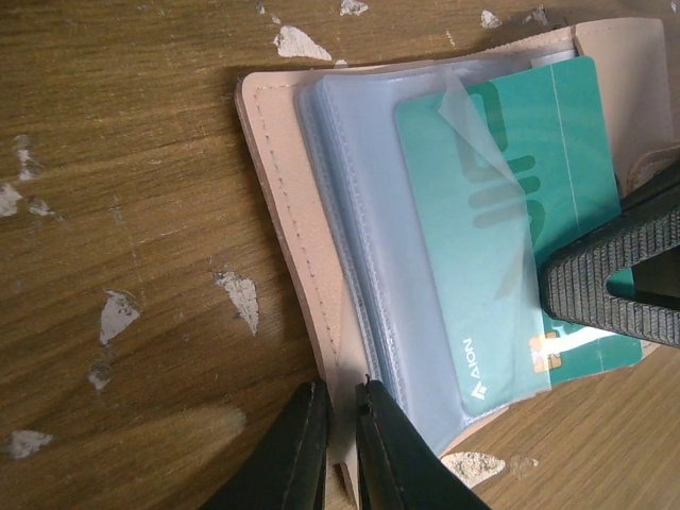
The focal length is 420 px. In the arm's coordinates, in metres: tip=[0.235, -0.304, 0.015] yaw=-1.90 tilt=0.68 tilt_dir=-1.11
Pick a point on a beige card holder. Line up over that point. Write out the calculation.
Beige card holder: pixel (627, 48)
Spot straight below the gripper: (336, 405)
Error right in the image: about 0.106 m
Error up in the image: about 0.105 m
Image right, in the arm's axes = (cos(yaw), sin(yaw)) = (cos(-1.90), sin(-1.90)) = (-0.323, -0.946)
Image up, in the arm's axes = (-sin(yaw), cos(yaw)) = (0.946, -0.323)
Move = error right * image right + error up * image up = 0.106 * (-0.323, -0.946) + 0.105 * (0.946, -0.323) = (0.065, -0.134) m
Goal = tip + move = (0.235, -0.304) + (0.065, -0.134) = (0.300, -0.438) m
Length of the move = sqrt(0.065^2 + (-0.134)^2) = 0.149 m
Lined up to begin with (within 0.02 m)? 0.149 >= 0.02, so no
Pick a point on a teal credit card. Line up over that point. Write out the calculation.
Teal credit card: pixel (542, 114)
Spot straight below the gripper: (336, 405)
Error right in the image: about 0.051 m
Error up in the image: about 0.071 m
Image right, in the arm's axes = (cos(yaw), sin(yaw)) = (cos(-1.90), sin(-1.90)) = (-0.323, -0.946)
Image up, in the arm's axes = (-sin(yaw), cos(yaw)) = (0.946, -0.323)
Move = error right * image right + error up * image up = 0.051 * (-0.323, -0.946) + 0.071 * (0.946, -0.323) = (0.051, -0.071) m
Goal = tip + move = (0.235, -0.304) + (0.051, -0.071) = (0.286, -0.375) m
Length of the move = sqrt(0.051^2 + (-0.071)^2) = 0.087 m
Lined up to begin with (within 0.02 m)? 0.087 >= 0.02, so no
